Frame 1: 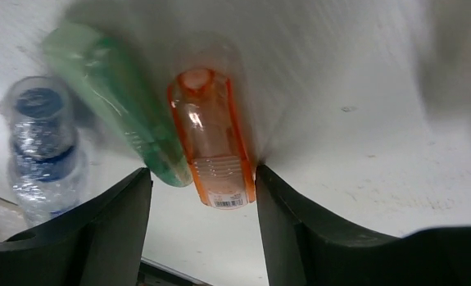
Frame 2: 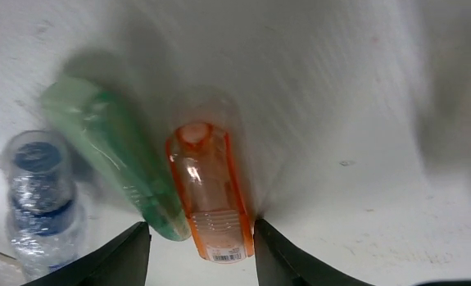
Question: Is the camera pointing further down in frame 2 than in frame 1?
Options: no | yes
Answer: no

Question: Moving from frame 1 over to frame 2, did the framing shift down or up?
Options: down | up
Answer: up

